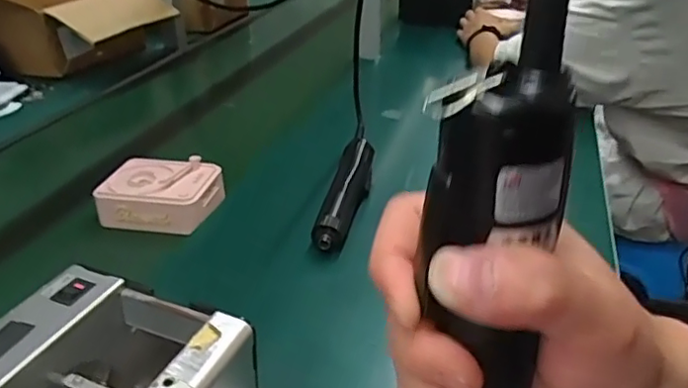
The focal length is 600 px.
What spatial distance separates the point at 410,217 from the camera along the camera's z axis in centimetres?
21.5

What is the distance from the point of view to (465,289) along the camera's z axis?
0.165m

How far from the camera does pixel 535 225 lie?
17.4cm

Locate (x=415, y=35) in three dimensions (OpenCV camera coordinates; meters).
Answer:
(0.150, -0.332, 1.254)

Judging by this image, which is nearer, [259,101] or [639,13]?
[639,13]

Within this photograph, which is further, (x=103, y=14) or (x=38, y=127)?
(x=103, y=14)

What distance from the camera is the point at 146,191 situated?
26.78 inches

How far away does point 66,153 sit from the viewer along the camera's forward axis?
1165 mm

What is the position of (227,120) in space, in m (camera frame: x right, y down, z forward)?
(-0.222, -0.141, 1.147)

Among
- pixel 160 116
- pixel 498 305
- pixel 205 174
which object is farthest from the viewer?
pixel 160 116

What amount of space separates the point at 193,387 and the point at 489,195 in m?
0.182

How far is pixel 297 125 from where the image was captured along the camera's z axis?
114.4 centimetres

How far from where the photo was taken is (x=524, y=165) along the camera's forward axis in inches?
6.51

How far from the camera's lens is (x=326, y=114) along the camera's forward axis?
1.119 meters

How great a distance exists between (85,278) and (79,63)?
943 mm

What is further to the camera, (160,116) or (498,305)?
(160,116)

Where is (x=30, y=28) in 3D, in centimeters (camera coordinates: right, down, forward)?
(-56.9, -30.0, 108.6)

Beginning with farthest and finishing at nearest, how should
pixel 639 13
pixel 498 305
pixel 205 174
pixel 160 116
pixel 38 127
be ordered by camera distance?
pixel 160 116 > pixel 38 127 > pixel 639 13 > pixel 205 174 > pixel 498 305

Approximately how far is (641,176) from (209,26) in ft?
3.225

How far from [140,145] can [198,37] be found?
1.107ft

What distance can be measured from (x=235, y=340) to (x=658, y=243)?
107.1 centimetres

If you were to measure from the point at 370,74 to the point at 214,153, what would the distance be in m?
0.346

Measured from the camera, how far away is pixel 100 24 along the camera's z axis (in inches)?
42.58
